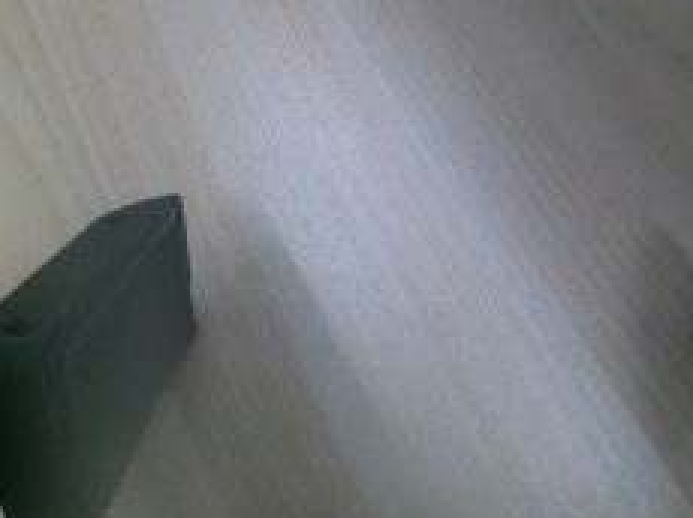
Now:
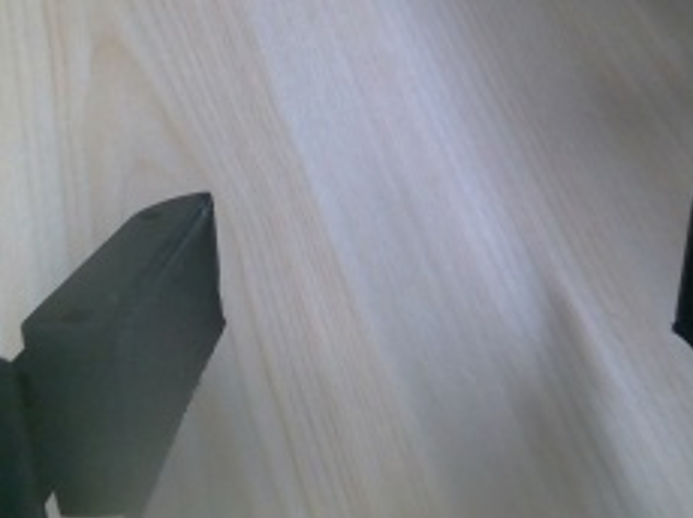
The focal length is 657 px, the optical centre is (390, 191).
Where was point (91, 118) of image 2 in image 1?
out of view
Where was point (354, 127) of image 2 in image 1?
[426, 394]
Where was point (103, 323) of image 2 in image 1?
on the gripper
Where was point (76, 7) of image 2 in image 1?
out of view
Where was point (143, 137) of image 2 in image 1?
hidden
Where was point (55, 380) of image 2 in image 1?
on the gripper
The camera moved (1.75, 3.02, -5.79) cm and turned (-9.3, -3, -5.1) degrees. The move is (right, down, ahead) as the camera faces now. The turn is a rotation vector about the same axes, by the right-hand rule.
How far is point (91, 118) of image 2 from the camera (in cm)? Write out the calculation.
Match in image 1: out of view, so can't triangulate
Depth ≈ 16.2 cm
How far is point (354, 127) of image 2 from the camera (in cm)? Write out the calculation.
Match in image 1: (426, 394)
Lens distortion: small
With the camera's turn undone = (426, 394) rotated by (9.3, 3, 5.1) degrees = (446, 286)
Parallax in y = 286 - 127 = 159 px
Pixels from centre = 286 - 191 = 95 px
Depth = (focal length × move down - pixels from centre × move ahead) / parallax = (657 × 3.02 - 95 × (-5.79)) / 159 = (1984.14 - (-550.05)) / 159 = 2534.19 / 159 = 15.9 cm
